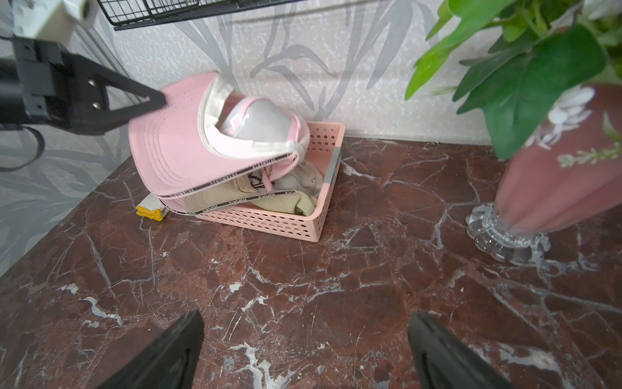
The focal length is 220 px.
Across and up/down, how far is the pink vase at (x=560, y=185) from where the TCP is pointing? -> It needs 9.0 inches right and 0.3 inches up.
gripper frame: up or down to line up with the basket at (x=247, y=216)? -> Move down.
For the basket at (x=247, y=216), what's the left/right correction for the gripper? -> From here, 3.8 inches left.
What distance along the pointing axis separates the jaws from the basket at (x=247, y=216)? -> About 9.7 inches along the axis.
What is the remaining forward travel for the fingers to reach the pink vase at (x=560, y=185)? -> Around 4.7 inches forward.
